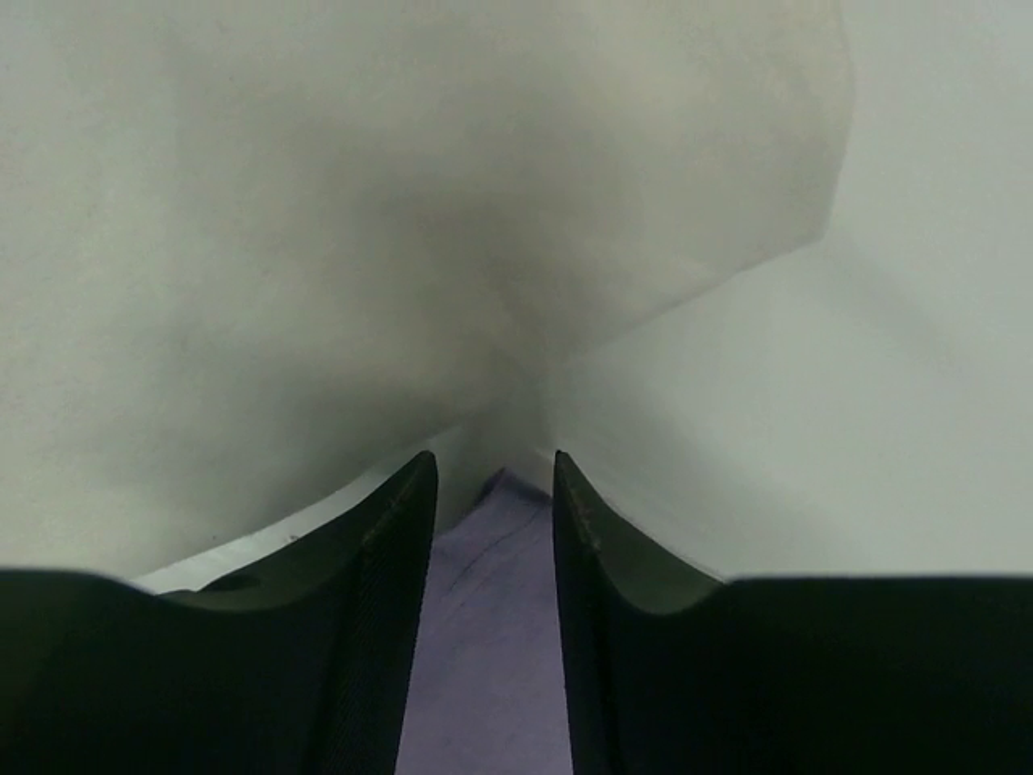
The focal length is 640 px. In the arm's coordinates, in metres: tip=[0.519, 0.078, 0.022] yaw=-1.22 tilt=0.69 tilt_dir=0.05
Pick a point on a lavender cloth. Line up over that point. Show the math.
Lavender cloth: pixel (486, 714)
Going straight down, the gripper lands at: (486, 456)
Offset right in the image: about 0.000 m
Offset up in the image: about -0.077 m
Image right, in the arm's axes = (cos(yaw), sin(yaw)) = (cos(-1.22), sin(-1.22)) = (0.344, -0.939)
Image up, in the arm's axes = (-sin(yaw), cos(yaw)) = (0.939, 0.344)
Move = offset right * image right + offset up * image up = 0.000 * (0.344, -0.939) + (-0.077) * (0.939, 0.344) = (-0.072, -0.026) m
Goal = tip + move = (0.519, 0.078) + (-0.072, -0.026) = (0.447, 0.052) m
Distance to move = sqrt((-0.072)^2 + (-0.026)^2) = 0.077 m
Lined up before the move (within 0.02 m)? 0.077 >= 0.02, so no
